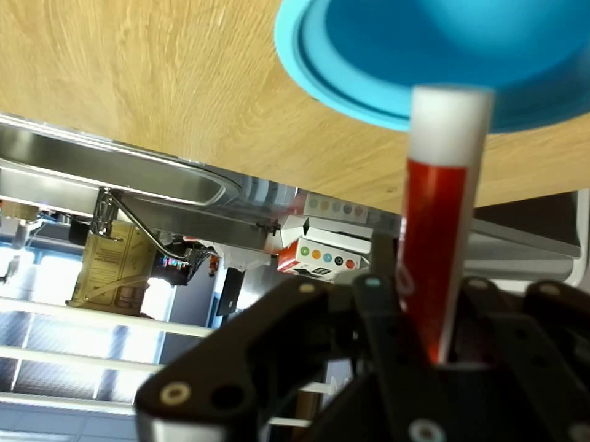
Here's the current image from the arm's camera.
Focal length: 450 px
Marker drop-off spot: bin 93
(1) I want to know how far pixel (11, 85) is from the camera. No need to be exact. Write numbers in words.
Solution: Seventeen inches
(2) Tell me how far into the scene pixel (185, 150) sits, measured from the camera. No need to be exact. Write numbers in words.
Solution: Twenty-one inches
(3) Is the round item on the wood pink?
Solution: No, it's blue.
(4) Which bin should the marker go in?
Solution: The marker should go in bin 93.
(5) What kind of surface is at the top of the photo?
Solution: It's a light wood-look surface.
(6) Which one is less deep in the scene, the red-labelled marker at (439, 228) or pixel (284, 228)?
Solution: The red-labelled marker at (439, 228)
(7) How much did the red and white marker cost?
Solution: I can't tell its price from the photo.
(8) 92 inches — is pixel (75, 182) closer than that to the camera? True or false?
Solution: True
